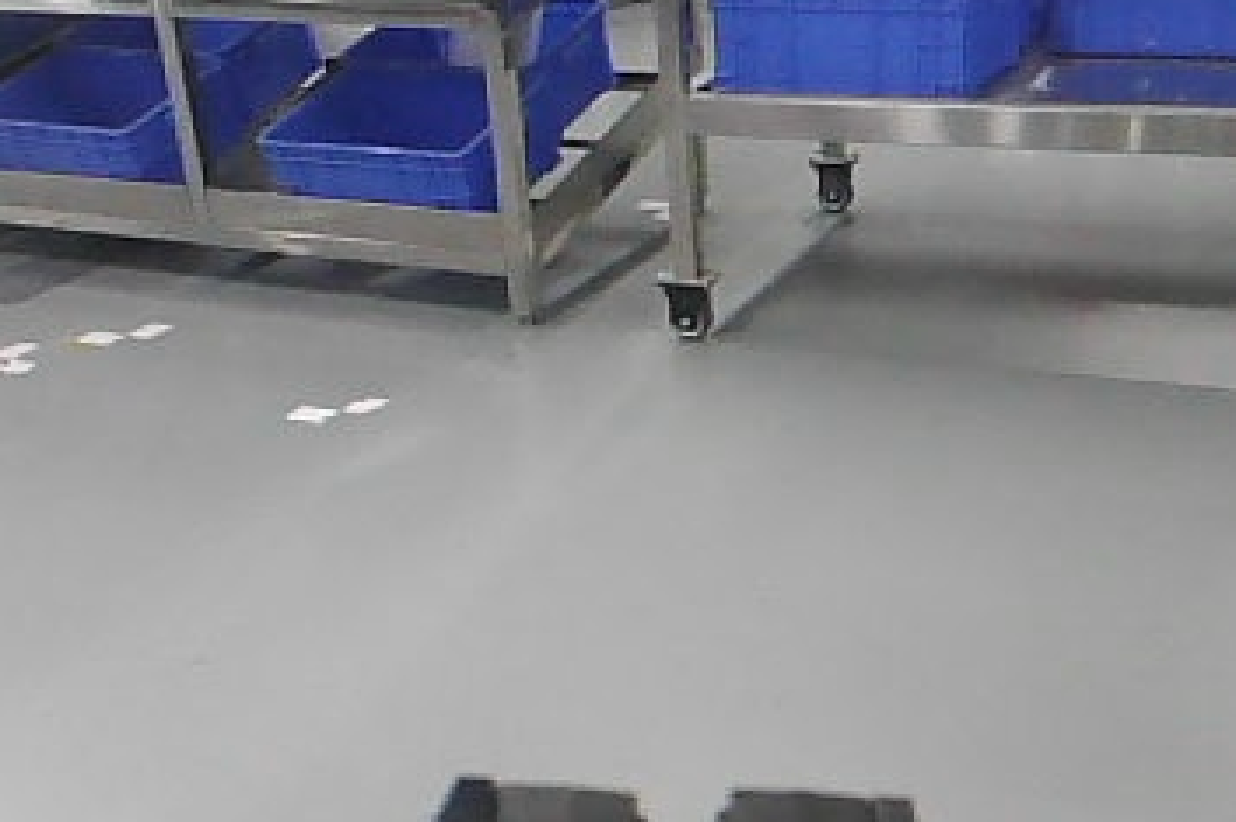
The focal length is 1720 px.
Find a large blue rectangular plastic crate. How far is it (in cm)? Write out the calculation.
Location: (866, 8)
Opposite edges: (711, 5), (1033, 14)
Size in the image = √((1033 - 711)² + (14 - 5)²) = 322 px
True size ≈ 48.6 cm
Depth = focal length · true size / size in the image = 1720 · 48.6 / 322 = 259.6 cm
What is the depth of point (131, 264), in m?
3.130
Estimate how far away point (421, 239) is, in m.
2.766
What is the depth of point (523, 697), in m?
1.787
